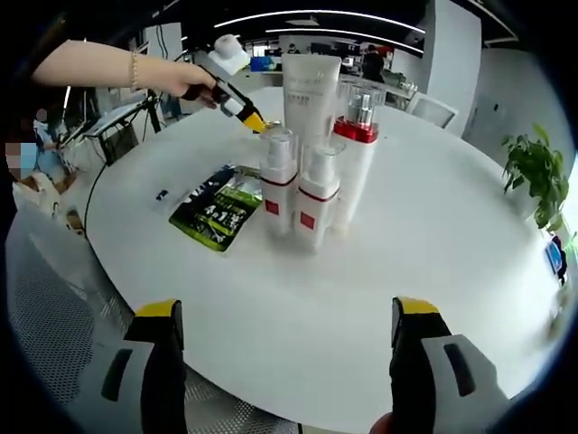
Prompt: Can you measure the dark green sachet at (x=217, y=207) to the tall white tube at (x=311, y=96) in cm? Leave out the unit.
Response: 18.5

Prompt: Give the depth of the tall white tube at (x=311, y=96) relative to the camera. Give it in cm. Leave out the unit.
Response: 14.8

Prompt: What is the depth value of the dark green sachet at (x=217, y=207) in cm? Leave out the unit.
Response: 25.3

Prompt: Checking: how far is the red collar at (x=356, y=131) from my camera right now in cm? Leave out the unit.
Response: 14.2

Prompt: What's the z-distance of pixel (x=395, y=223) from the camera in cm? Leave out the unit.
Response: 23.9

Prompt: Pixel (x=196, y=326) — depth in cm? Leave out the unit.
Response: 15.0

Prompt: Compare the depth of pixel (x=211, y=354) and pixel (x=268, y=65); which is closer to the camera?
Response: pixel (x=211, y=354)

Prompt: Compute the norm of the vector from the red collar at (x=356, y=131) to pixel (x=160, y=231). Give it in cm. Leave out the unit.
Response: 26.8

